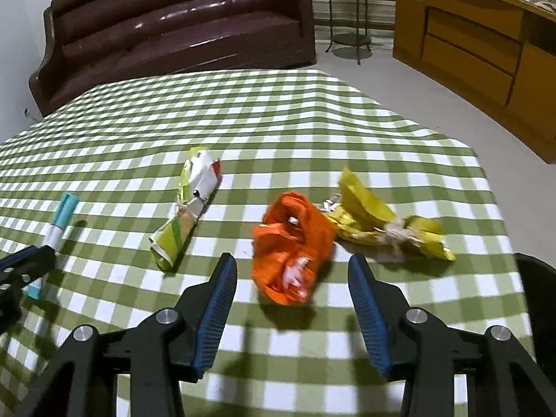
### The scrunched orange plastic wrapper or the yellow foil packet seen at (360, 217): which one is farther away from the camera? Answer in a sentence.
Depth comparison of the scrunched orange plastic wrapper and the yellow foil packet seen at (360, 217): the farther is the yellow foil packet.

### Does the scrunched orange plastic wrapper stretch wider than 7 centimeters? Answer yes or no.
No

### How far does the green-and-white checked cloth lie from the point of view of this shot? Answer in cm. Answer in a sentence.
The scene depth at the green-and-white checked cloth is 9.3 centimeters.

